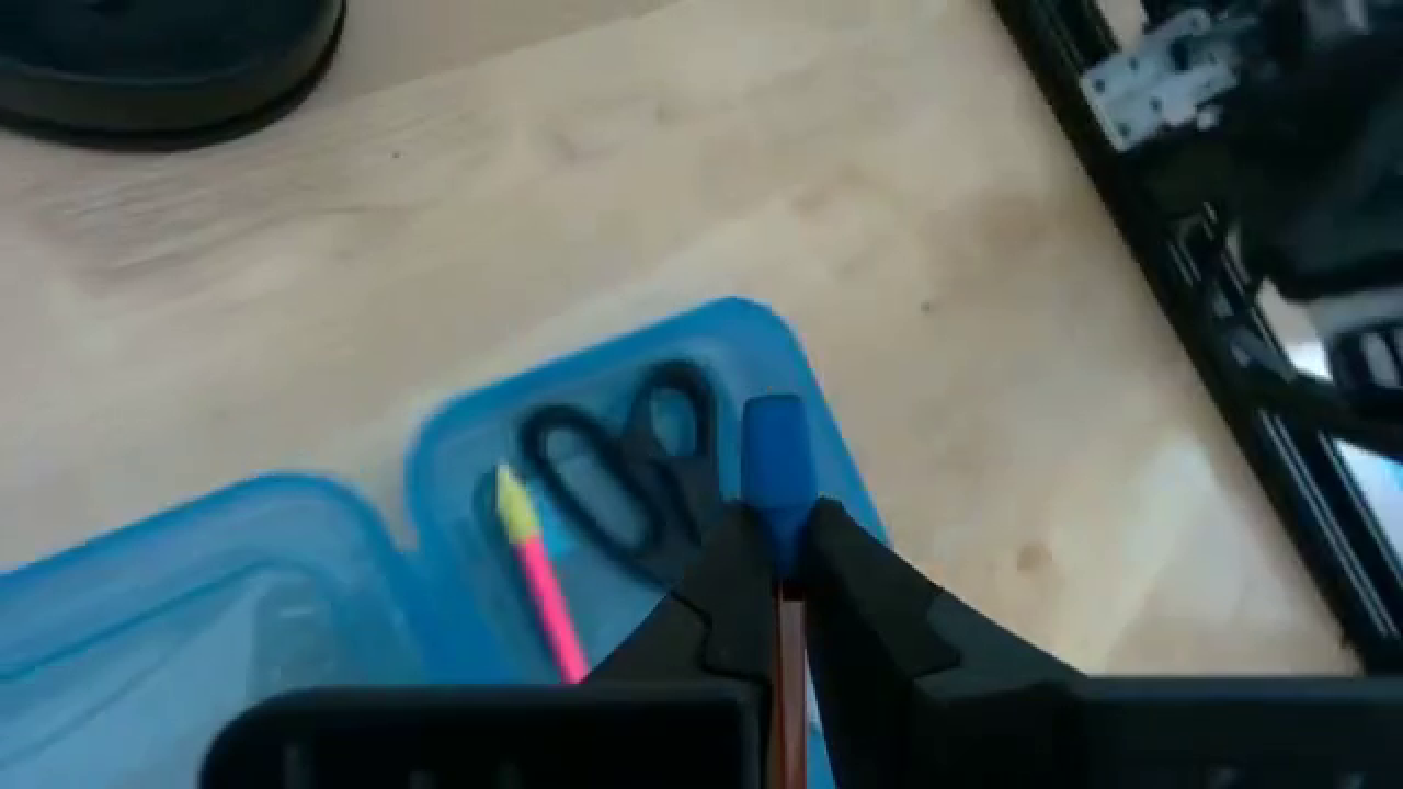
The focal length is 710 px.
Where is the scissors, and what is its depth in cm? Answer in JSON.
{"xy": [669, 483], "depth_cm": 25.7}
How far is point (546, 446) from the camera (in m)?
0.241
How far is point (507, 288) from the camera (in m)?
0.247
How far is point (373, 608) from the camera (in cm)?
20.4
